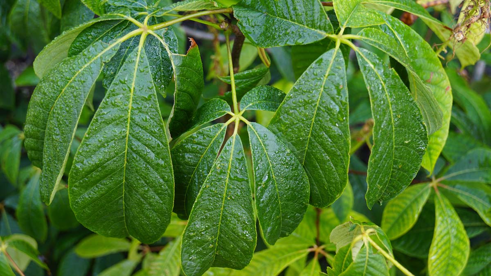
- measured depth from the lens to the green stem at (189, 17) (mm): 378
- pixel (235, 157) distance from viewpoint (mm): 355
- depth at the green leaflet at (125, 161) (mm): 344
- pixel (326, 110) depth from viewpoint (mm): 335
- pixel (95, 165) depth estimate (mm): 341
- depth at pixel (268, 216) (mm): 354
